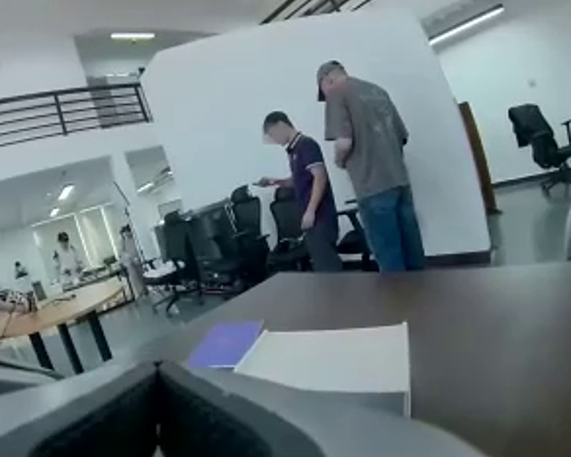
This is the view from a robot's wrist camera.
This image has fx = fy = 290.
Question: Estimate depth: the box at (327, 362). Answer in a sentence.
Answer: It's about 1.4 feet away.

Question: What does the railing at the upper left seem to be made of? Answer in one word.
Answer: Metal

Question: The spot at pixel (280, 57) or the spot at pixel (264, 194), farther from camera? Tell me briefly.
Answer: Probably the spot at pixel (264, 194).

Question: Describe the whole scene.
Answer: This is a tilted view of an office-like room with white walls, where two people stand near a row of black chairs. In front is a dark tabletop with a white box-like object and a flat purple item on it. To the left there is a light wooden table, with more people further back and a railing above.

Question: Distance of the spot at pixel (235, 165) from the lens? Tell me briefly.
Answer: Somewhere near 12.1 feet.

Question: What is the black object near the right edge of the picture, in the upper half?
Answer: It is a black office chair.

